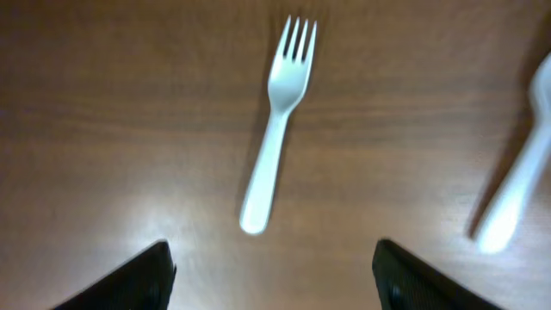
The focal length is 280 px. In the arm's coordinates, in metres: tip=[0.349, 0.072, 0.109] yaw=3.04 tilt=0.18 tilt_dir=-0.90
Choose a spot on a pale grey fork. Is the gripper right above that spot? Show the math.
Pale grey fork: pixel (289, 72)
Spot straight below the gripper: (296, 151)
Gap right in the picture ~ -0.006 m
Gap up in the picture ~ 0.056 m
Picture right, in the arm's axes = (cos(yaw), sin(yaw)) = (cos(3.04), sin(3.04)) = (-0.995, 0.101)
Picture up, in the arm's axes = (-sin(yaw), cos(yaw)) = (-0.101, -0.995)
Move = gap right * picture right + gap up * picture up = -0.006 * (-0.995, 0.101) + 0.056 * (-0.101, -0.995) = (0.000, -0.056) m
Target = tip + move = (0.349, 0.072) + (0.000, -0.056) = (0.349, 0.016) m
Length of the move = sqrt(0.000**2 + (-0.056)**2) = 0.056 m
Lined up (within 0.02 m)? 0.056 >= 0.02, so no
